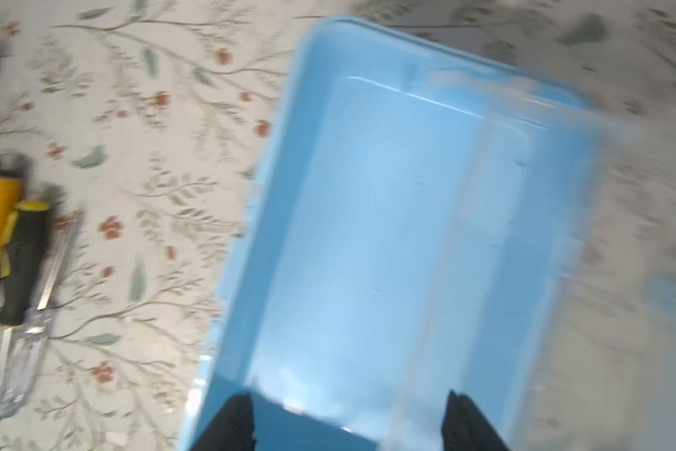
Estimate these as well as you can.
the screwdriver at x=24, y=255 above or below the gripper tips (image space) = Above.
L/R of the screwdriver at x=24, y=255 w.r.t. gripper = Left.
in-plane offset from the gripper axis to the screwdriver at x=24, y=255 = 22.2 cm to the left, 8.1 cm down.
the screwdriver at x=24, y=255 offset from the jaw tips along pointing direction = 17.3 cm.
